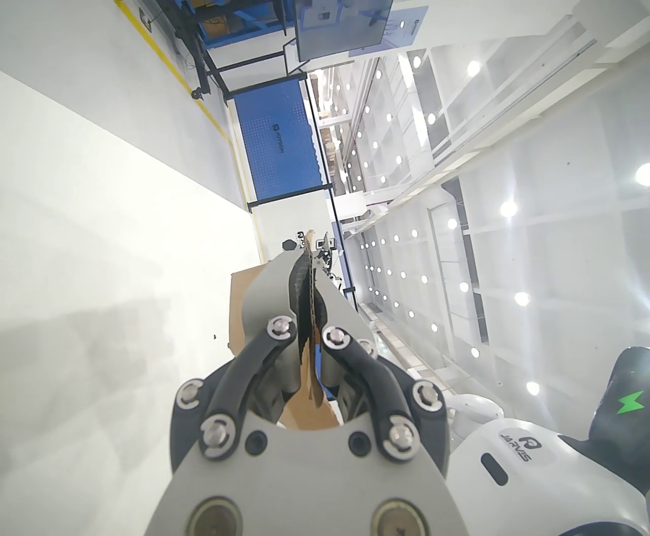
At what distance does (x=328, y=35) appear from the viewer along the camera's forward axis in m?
2.034

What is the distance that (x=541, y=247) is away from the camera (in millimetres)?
3714

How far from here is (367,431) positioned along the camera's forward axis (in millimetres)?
61

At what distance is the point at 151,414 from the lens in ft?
0.771

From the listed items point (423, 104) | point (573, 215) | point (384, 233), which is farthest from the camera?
point (384, 233)

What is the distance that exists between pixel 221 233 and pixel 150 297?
29.9 cm

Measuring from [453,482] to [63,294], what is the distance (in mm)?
647

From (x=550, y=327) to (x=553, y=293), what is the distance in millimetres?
576

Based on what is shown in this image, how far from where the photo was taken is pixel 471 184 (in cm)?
474.0

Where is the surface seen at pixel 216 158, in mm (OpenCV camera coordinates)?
(-961, -1162, 2436)

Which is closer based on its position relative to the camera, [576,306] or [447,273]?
[576,306]

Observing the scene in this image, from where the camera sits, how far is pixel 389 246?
7528mm

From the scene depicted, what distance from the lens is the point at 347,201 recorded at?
5.829 m

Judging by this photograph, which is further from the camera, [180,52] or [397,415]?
[180,52]

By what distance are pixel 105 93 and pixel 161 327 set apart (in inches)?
55.76

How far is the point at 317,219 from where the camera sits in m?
3.308

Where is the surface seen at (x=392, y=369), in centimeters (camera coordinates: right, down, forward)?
(2.8, 3.3, 8.2)

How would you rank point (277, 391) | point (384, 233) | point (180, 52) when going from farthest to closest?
point (384, 233), point (180, 52), point (277, 391)

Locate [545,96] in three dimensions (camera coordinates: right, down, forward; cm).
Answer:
(298.0, -223.2, 276.7)

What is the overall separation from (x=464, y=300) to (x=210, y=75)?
6.141m

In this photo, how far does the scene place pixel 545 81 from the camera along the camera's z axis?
2.721m

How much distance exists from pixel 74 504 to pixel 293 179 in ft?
11.318

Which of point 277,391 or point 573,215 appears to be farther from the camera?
point 573,215
